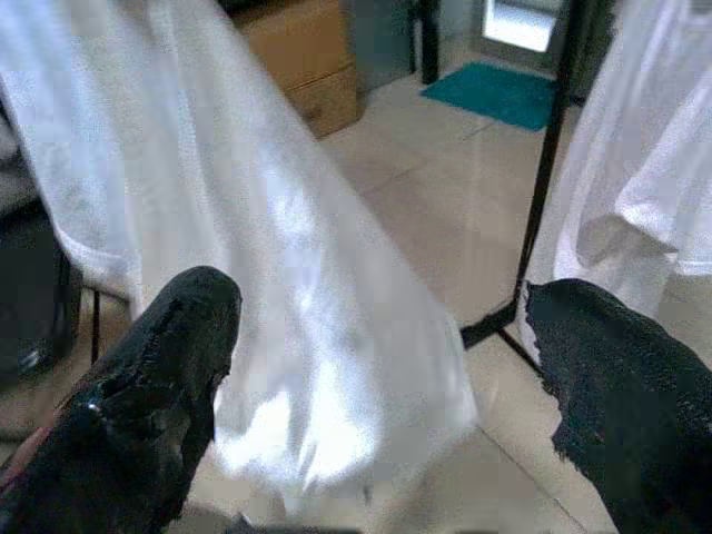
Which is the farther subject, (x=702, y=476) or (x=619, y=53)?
(x=619, y=53)

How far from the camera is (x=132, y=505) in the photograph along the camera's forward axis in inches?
2.40

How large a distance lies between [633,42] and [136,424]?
64.1 cm

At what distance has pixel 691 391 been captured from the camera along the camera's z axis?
62 mm

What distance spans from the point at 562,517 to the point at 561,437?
804 mm

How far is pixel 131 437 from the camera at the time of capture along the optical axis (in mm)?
62

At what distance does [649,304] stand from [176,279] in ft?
2.046

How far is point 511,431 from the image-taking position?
0.819 meters

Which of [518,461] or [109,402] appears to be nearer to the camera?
[109,402]

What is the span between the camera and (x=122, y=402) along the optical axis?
63mm

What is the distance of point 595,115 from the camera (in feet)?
1.970

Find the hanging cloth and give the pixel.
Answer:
(279, 313)

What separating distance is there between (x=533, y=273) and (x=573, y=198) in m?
0.154

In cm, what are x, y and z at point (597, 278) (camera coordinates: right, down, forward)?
(33.8, 2.0, 62.0)

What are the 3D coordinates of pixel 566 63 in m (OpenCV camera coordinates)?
(0.279, -0.264, 0.587)

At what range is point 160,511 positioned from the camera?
0.217 ft

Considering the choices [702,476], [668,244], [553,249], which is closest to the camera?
[702,476]

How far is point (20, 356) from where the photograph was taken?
0.686 metres
